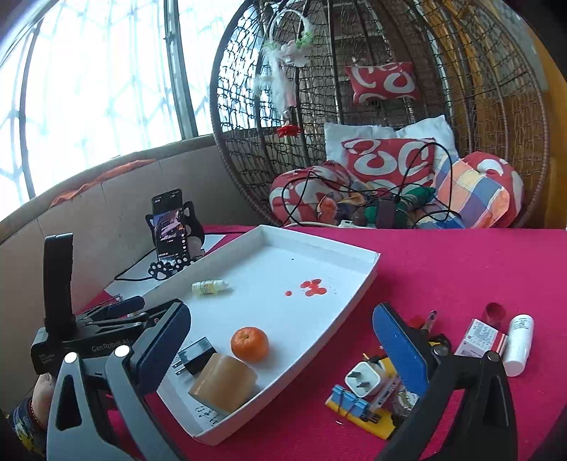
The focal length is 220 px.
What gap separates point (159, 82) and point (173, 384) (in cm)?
104.2

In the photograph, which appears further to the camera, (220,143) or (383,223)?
(220,143)

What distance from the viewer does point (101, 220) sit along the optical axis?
0.40 metres

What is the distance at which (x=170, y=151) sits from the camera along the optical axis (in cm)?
59.2

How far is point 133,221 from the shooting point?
48.2cm

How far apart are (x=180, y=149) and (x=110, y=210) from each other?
12.63 inches

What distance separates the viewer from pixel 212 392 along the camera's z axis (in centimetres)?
14.0

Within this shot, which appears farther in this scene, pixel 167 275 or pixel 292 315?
pixel 167 275

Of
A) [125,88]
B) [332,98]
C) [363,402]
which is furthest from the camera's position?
[332,98]

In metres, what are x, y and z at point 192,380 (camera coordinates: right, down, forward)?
(-0.100, 0.159, 0.194)

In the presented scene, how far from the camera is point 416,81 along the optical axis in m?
0.61

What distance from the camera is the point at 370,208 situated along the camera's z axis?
48.8 centimetres

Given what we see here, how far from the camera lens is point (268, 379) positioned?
18.8 cm

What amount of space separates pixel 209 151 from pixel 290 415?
0.79 metres

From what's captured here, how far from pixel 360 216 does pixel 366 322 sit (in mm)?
279

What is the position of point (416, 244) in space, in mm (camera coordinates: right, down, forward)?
(240, 8, 334)

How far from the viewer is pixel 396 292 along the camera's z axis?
10.09 inches

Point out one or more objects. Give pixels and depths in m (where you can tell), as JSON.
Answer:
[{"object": "white tray", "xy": [354, 301], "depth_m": 0.237}, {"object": "tan tape roll", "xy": [223, 383], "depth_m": 0.148}, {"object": "small box", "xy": [482, 337]}, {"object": "white bottle", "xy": [518, 349]}, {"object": "small yellow dropper bottle", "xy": [210, 286], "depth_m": 0.325}, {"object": "cat-shaped stand", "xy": [194, 231], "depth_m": 0.444}]
